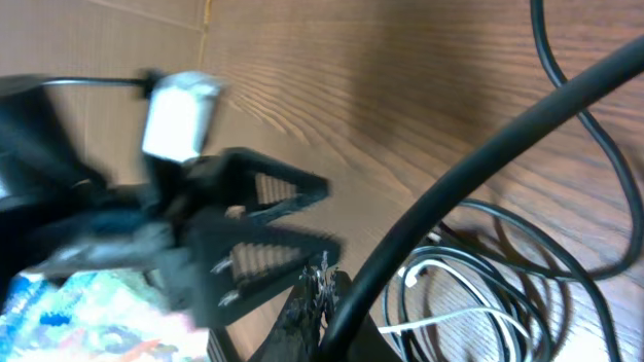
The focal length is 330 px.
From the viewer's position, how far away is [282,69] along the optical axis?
453mm

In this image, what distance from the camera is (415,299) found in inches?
10.47

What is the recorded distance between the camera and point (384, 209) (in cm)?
29.5

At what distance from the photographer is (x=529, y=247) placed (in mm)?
199

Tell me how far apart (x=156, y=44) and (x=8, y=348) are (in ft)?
2.648

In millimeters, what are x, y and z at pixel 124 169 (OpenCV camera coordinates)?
(-460, -28, 766)

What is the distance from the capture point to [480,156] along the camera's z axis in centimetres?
6.8

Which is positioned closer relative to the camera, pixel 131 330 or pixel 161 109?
pixel 161 109

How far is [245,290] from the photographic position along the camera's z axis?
0.173 metres

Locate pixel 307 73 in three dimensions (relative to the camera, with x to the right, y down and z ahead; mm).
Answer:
(-18, -130, 402)

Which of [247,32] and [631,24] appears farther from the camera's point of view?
[247,32]

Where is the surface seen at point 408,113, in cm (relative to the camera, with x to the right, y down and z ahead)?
(7.1, -5.5, 27.5)

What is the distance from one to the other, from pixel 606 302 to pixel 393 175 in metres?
0.158

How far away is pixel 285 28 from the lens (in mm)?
448

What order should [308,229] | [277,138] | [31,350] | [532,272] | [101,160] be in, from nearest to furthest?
[532,272] → [308,229] → [277,138] → [101,160] → [31,350]

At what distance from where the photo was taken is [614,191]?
6.62 inches

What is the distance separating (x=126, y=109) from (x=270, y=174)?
0.632 meters

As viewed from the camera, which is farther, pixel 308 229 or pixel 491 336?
pixel 308 229

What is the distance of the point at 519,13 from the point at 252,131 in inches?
15.51

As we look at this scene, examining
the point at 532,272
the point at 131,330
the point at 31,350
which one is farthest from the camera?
the point at 131,330

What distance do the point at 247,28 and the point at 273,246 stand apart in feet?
1.614

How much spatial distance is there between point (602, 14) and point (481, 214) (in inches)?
4.92

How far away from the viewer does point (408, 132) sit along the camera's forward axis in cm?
27.5
